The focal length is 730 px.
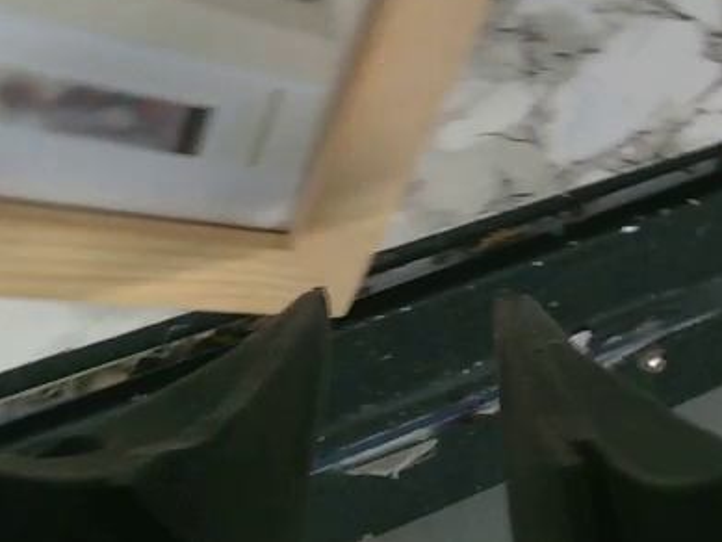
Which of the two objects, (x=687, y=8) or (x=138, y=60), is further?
(x=687, y=8)

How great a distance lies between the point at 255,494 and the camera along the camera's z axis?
0.314 ft

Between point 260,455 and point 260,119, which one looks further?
point 260,119

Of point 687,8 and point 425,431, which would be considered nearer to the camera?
point 687,8

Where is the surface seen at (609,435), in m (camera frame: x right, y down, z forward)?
(0.027, 0.018, 0.077)

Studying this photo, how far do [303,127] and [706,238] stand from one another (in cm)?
16.7

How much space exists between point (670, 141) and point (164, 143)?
0.149 metres

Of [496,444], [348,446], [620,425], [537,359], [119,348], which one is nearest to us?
[620,425]

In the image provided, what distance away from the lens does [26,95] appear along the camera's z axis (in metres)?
0.143

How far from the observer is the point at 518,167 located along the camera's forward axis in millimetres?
203

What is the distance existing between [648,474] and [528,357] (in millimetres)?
51

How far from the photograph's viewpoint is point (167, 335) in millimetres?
209

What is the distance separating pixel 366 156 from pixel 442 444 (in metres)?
0.147

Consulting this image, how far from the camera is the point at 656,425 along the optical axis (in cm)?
7.9

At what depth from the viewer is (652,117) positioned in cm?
20.6

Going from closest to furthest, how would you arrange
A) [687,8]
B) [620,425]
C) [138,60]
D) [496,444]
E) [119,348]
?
1. [620,425]
2. [138,60]
3. [687,8]
4. [119,348]
5. [496,444]

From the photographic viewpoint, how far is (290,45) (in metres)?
0.150

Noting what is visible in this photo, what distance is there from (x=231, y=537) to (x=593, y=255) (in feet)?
0.606

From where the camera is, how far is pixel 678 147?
0.217 m

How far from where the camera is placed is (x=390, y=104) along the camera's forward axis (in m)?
0.161

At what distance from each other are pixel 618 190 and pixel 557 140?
0.128 feet

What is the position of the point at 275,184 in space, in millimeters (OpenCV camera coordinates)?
(-19, -20, 169)

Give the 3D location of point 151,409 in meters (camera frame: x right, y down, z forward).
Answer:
(-0.025, 0.016, 0.092)
